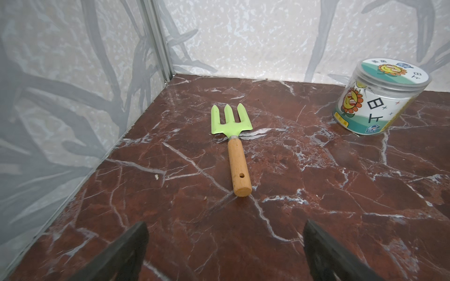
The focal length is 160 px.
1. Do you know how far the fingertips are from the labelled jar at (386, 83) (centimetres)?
roughly 27.0 centimetres
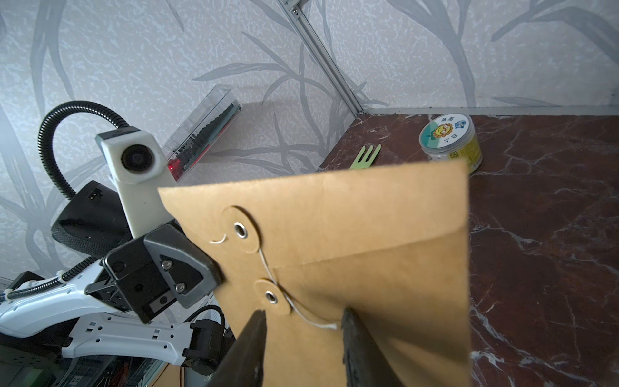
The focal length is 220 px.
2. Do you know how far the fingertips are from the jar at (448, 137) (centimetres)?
roughly 41.1 centimetres
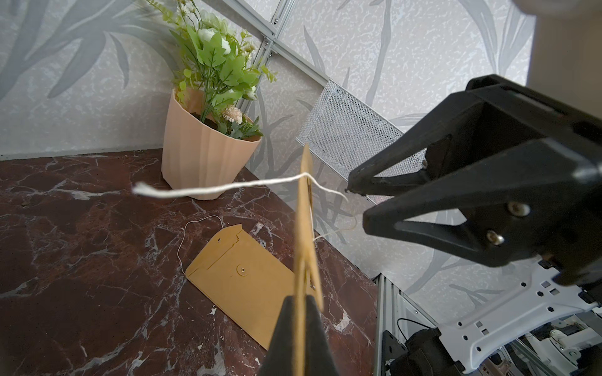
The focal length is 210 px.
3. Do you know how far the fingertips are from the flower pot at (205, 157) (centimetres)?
roughly 39.9 centimetres
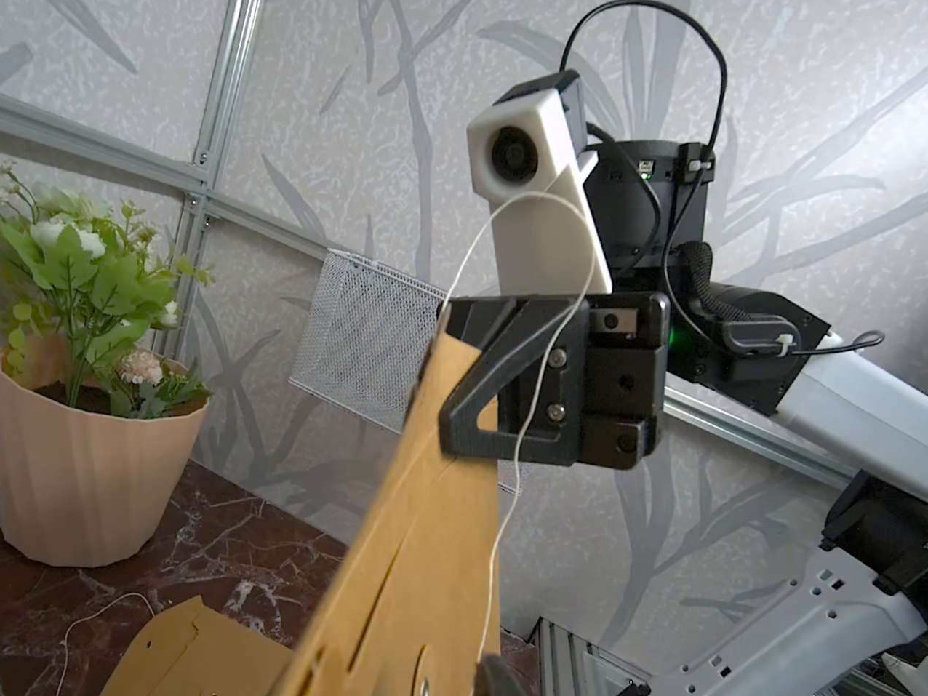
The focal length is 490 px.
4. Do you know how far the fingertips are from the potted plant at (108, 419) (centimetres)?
roughly 43.6 centimetres
